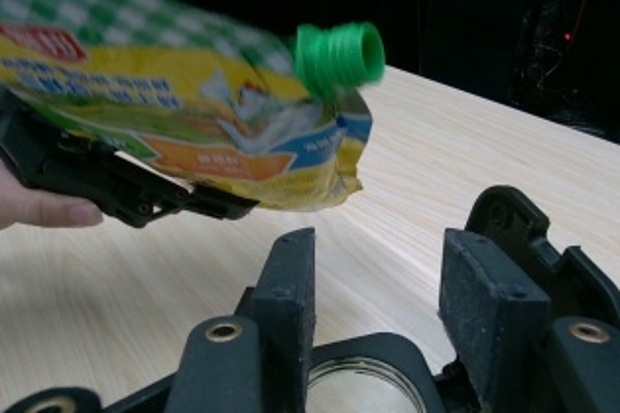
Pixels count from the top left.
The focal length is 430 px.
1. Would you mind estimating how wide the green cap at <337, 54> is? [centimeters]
1.7 cm
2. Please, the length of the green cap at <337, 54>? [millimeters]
25 mm
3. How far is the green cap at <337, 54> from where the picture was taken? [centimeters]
11.6 cm
